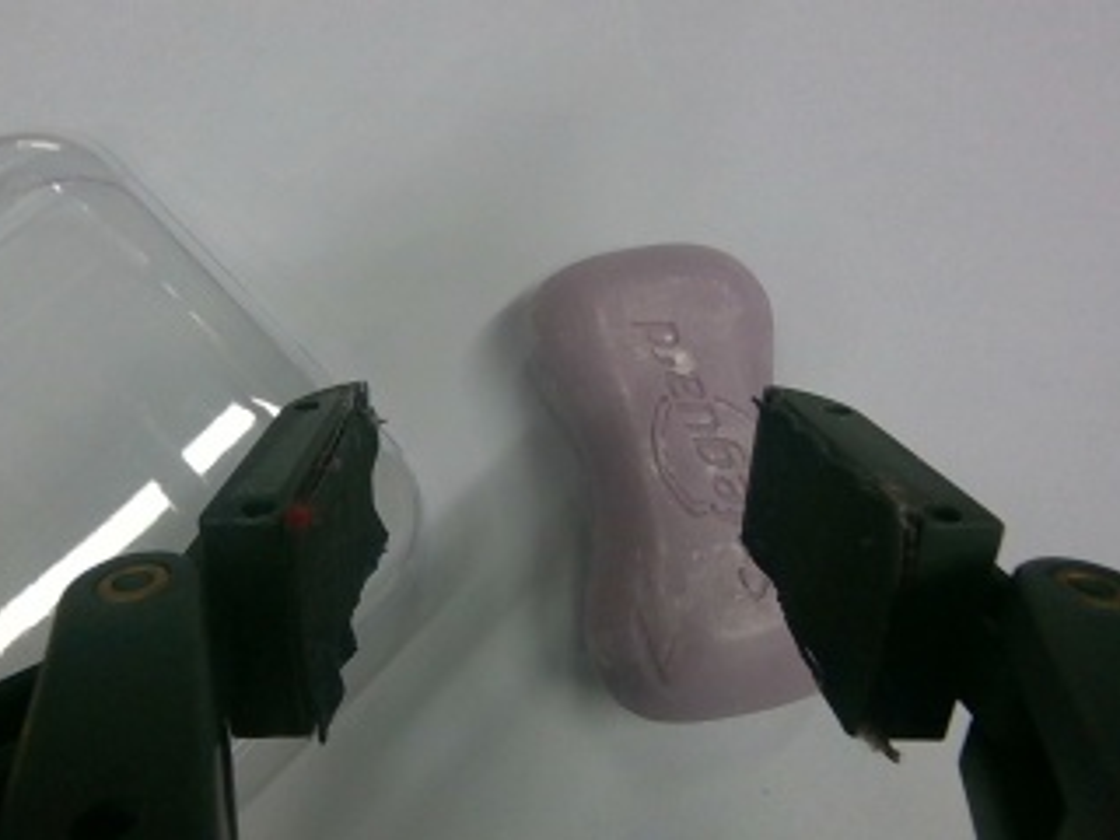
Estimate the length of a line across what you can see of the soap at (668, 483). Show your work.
True size: about 8.9 cm
Edge pixels: (641, 251), (696, 720)
Apparent size = sqrt((696 - 641)^2 + (720 - 251)^2) = 472 px
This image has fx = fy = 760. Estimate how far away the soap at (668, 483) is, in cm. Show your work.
Depth = focal length * true size / apparent size = 760 * 8.9 / 472 = 14.3 cm
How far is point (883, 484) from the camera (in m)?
0.075
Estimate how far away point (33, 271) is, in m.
0.175
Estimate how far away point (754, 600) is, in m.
0.132
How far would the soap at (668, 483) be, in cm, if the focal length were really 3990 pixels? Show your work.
Depth = focal length * true size / apparent size = 3990 * 8.9 / 472 = 75.2 cm
